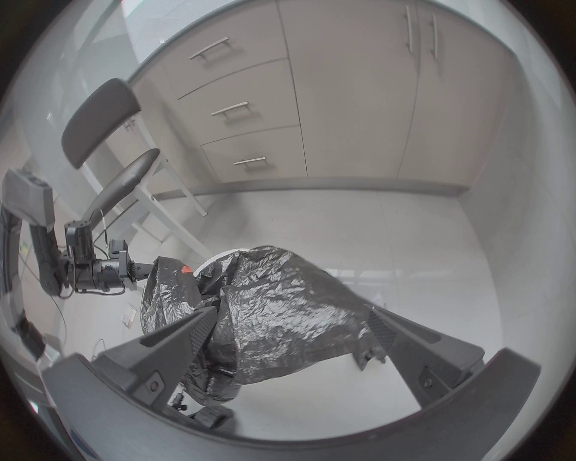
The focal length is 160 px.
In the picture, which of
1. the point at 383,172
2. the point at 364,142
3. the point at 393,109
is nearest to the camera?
the point at 393,109

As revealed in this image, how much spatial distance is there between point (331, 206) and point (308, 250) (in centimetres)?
23.8

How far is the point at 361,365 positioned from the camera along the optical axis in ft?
0.815

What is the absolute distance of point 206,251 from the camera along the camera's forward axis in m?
0.512

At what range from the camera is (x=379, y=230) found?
543 mm

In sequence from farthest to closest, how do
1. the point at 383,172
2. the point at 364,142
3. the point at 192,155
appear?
the point at 192,155, the point at 383,172, the point at 364,142

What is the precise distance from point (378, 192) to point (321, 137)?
1.261 feet

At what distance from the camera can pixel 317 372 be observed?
324 mm

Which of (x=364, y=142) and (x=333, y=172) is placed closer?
(x=364, y=142)

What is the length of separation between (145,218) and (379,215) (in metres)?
1.562

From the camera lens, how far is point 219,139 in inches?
21.97

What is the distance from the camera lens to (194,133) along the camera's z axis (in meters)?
0.539

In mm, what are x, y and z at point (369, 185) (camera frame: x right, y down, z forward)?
(388, -210, 670)

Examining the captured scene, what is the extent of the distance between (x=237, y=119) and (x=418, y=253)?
81.2 centimetres

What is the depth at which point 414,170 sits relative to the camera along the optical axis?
484 mm

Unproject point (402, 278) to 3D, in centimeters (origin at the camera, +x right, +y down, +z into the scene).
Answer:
(37.5, 15.6, 42.1)

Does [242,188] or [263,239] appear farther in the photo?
[242,188]

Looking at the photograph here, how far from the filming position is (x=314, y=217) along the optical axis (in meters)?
0.643

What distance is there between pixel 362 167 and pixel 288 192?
1.225ft

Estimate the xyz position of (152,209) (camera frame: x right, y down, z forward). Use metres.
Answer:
(-0.346, -0.053, 0.320)

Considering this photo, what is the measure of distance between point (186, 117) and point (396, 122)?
2.562 ft

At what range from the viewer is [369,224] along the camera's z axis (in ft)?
1.855
